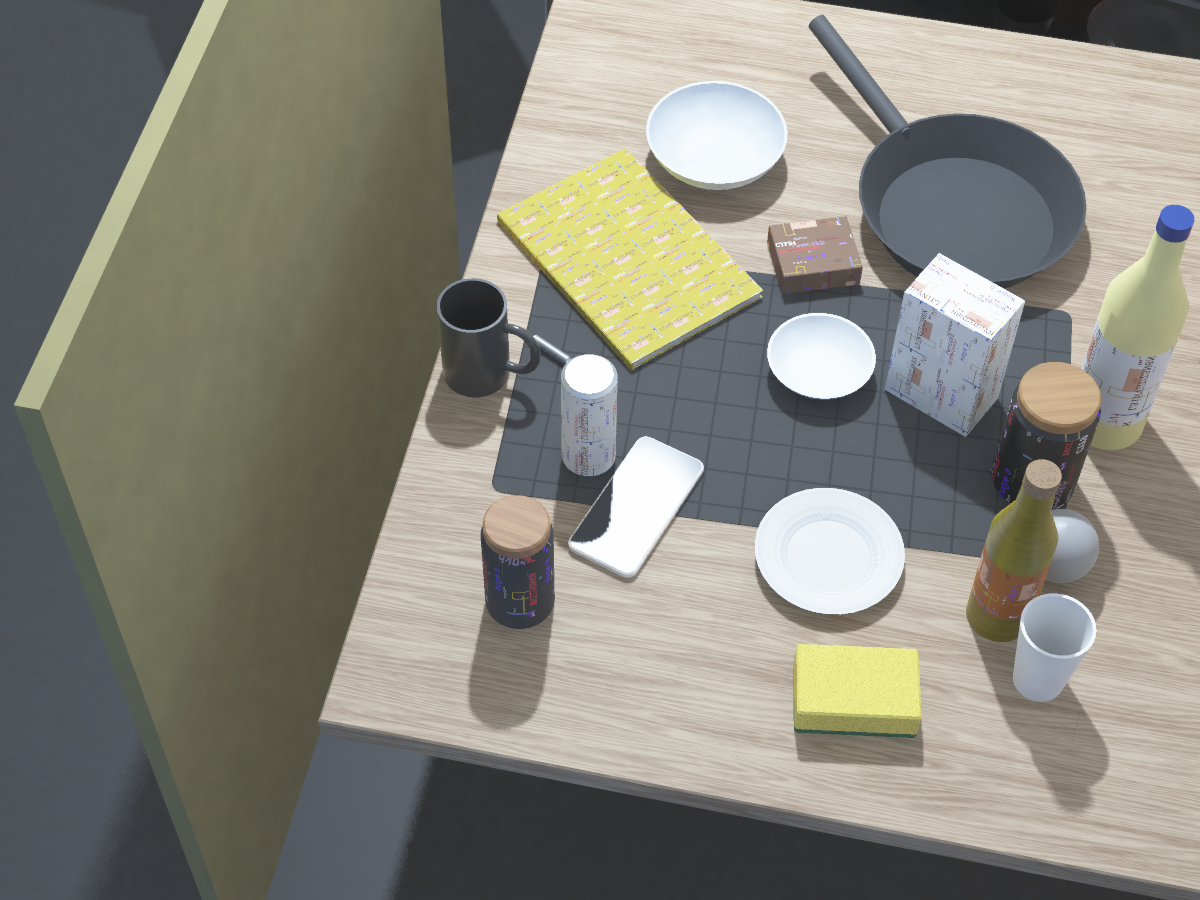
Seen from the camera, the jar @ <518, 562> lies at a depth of 5.9 ft.
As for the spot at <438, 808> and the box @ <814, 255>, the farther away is the spot at <438, 808>.
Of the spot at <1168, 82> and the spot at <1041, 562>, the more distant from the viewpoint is the spot at <1168, 82>.
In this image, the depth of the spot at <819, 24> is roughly 7.4 ft.
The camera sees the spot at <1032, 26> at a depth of 9.3 ft.
